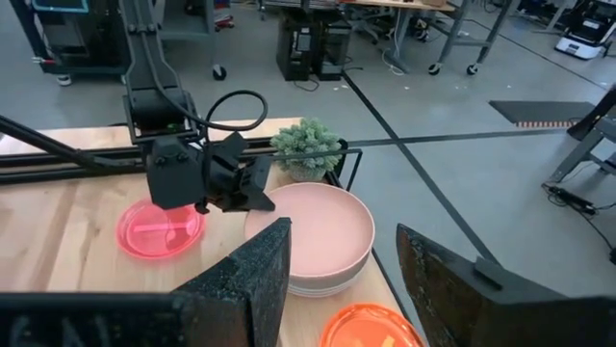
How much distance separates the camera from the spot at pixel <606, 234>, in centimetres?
197.2 centimetres
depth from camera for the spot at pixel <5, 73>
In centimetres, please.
236.2 centimetres
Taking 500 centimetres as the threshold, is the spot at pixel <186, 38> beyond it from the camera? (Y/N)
N
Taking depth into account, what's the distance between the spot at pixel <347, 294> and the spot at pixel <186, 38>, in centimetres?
264.8 centimetres
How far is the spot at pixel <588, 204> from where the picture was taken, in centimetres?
210.4 centimetres
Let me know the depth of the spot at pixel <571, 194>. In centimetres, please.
214.2 centimetres
